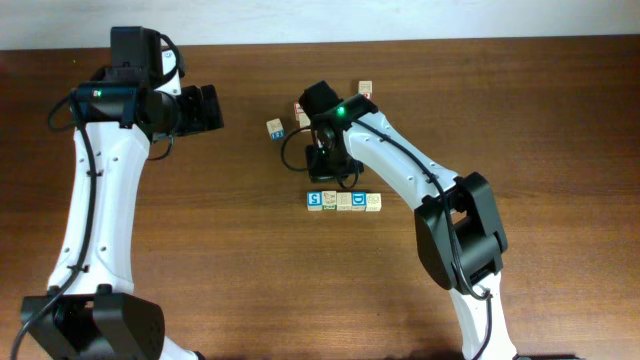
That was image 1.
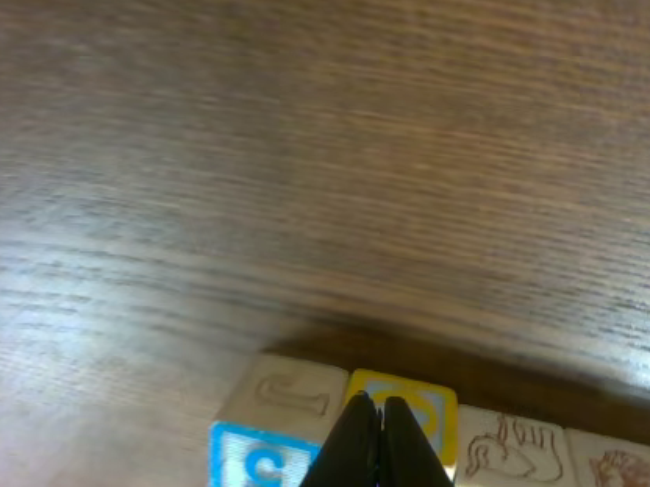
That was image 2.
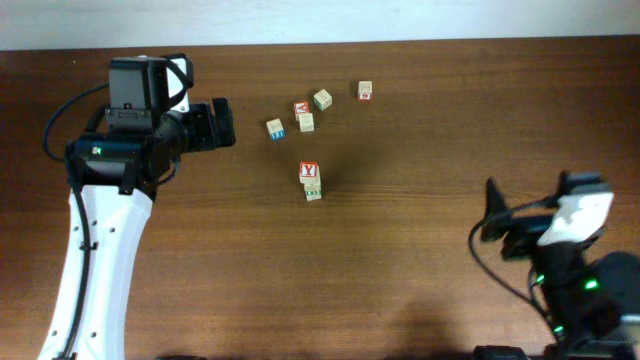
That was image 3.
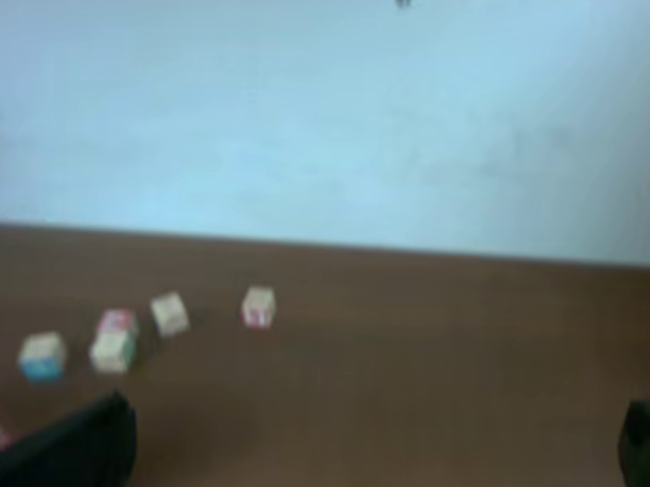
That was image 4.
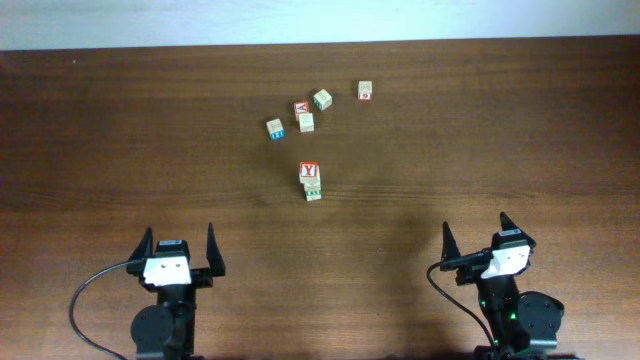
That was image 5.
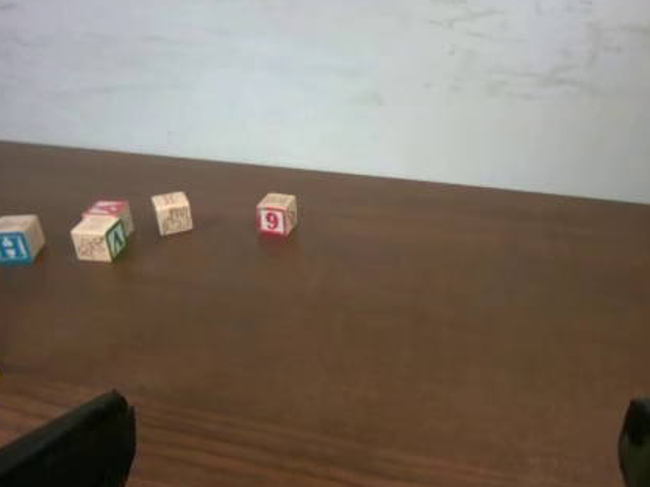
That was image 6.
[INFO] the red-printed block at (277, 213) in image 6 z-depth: 49.4 centimeters
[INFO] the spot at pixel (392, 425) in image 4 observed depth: 50.3 centimeters
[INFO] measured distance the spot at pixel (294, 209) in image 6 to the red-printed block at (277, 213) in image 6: 2.3 centimeters
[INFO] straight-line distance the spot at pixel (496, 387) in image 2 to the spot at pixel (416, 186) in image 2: 6.2 centimeters
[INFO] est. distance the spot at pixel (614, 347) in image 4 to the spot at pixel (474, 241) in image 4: 22.4 centimeters
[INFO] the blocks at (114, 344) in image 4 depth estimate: 56.3 centimeters
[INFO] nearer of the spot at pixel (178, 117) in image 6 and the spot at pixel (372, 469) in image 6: the spot at pixel (372, 469) in image 6
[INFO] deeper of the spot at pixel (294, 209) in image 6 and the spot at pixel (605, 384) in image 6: the spot at pixel (294, 209) in image 6
